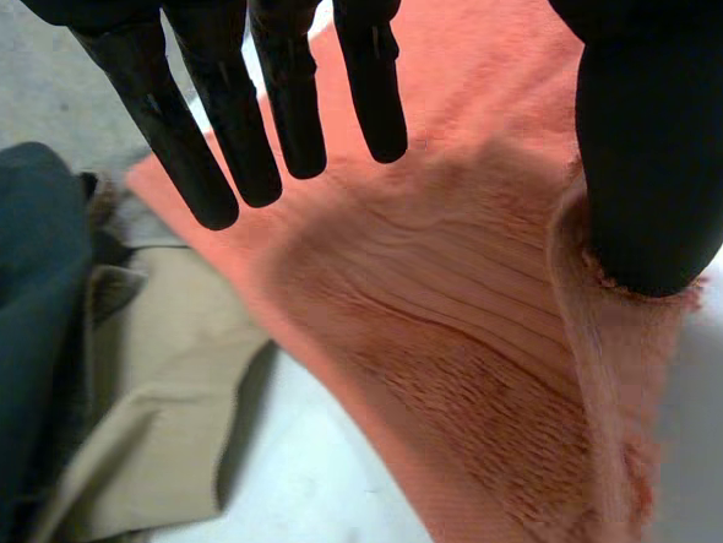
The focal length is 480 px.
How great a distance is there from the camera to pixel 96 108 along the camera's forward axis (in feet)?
1.923

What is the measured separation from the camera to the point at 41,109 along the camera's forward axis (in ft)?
1.822

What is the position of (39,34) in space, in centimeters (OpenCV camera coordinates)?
(-35.7, -26.3, 53.4)

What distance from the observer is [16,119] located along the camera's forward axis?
545mm

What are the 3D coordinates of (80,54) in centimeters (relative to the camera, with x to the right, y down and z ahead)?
(-32.8, -25.3, 56.1)

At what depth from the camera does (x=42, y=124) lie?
561mm

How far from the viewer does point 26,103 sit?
54.6 centimetres

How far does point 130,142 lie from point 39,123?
0.098 m

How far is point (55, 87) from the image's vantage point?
1.825 feet

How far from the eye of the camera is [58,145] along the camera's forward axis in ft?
1.893

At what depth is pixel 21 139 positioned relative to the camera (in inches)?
21.79

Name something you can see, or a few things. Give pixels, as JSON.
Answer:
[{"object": "beige cloth", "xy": [159, 391]}]
